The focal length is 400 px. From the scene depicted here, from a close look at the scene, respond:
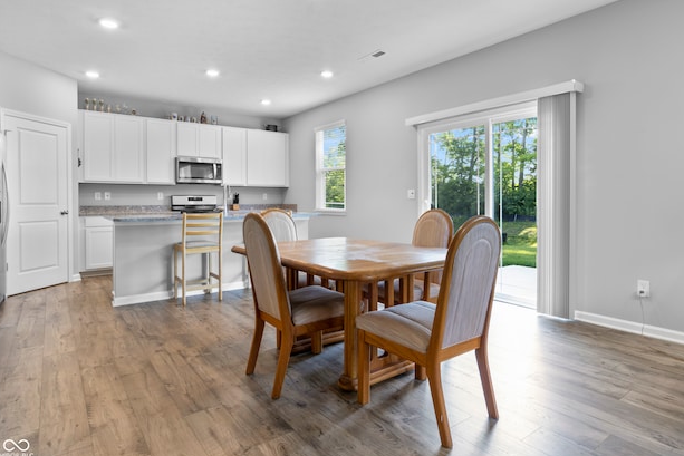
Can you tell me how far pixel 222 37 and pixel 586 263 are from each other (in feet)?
12.3

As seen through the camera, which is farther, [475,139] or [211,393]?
[475,139]

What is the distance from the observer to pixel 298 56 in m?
4.23

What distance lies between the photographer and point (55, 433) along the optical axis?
1722 millimetres

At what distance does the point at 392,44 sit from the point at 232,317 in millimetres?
2937

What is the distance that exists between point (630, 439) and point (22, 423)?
2.60 meters

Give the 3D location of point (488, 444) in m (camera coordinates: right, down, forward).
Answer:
(0.59, 0.87, 1.62)

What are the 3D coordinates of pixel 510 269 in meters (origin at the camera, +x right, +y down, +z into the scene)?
(1.68, 0.41, 4.01)

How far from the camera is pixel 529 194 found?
3.74m

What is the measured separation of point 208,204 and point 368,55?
12.4 feet

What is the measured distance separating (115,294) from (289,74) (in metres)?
3.05

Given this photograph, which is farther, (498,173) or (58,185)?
(58,185)

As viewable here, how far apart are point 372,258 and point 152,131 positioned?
4.96 meters

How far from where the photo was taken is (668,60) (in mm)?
2813

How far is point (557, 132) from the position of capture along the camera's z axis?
3.35 metres

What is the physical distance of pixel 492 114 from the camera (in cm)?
391

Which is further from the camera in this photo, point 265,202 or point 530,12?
point 265,202

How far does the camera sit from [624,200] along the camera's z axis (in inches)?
121

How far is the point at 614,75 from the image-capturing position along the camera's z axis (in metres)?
3.08

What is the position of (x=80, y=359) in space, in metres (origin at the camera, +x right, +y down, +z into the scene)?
(-1.64, 0.83, 2.56)

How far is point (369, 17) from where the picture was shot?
3312mm

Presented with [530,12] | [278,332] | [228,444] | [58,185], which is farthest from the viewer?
[58,185]

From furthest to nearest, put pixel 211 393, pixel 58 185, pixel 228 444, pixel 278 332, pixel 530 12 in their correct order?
pixel 58 185 > pixel 530 12 > pixel 278 332 > pixel 211 393 > pixel 228 444
